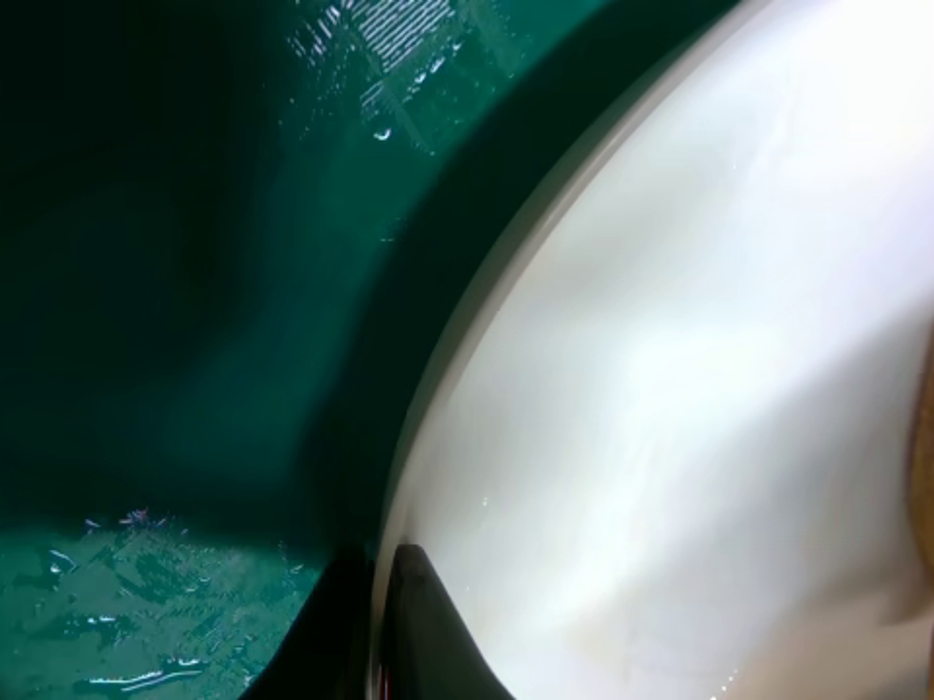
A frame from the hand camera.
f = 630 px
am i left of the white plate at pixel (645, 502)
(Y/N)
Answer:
Y
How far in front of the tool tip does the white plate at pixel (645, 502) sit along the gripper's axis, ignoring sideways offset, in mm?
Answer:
About 16 mm
